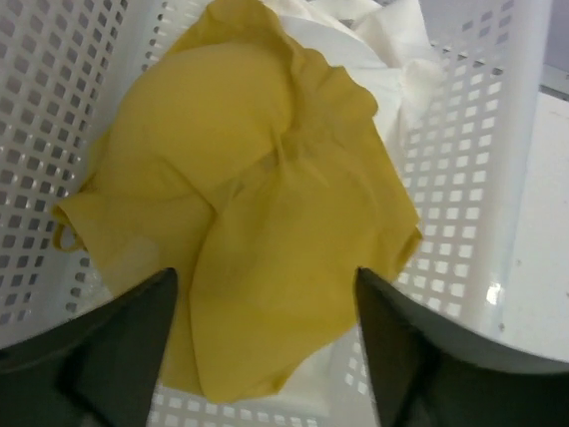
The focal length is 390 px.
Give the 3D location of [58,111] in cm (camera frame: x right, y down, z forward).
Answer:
(-12.8, -5.8, 22.0)

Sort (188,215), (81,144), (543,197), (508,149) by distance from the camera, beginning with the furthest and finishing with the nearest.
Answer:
(543,197), (81,144), (508,149), (188,215)

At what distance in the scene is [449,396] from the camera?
0.248 ft

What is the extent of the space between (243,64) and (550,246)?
0.30 metres

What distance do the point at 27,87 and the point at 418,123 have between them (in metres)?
0.23

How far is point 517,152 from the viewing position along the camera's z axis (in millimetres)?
197

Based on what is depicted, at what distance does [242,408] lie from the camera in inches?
10.47

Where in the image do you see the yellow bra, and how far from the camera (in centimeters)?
(257, 194), 18.5 centimeters

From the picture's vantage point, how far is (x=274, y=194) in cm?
18.1

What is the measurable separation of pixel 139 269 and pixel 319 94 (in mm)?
119

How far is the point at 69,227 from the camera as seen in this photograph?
244mm

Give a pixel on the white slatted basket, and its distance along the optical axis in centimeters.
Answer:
[466,164], 21.3 centimeters

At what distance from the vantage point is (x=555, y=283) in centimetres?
32.3

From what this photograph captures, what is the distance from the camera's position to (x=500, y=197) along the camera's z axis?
0.20 m

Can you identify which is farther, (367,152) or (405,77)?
(405,77)

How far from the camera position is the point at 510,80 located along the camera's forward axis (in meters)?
0.20

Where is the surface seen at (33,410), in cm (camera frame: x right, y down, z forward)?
(-4.3, 3.4, 6.8)

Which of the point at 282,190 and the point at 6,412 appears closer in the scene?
the point at 6,412

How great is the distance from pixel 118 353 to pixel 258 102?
4.83 inches
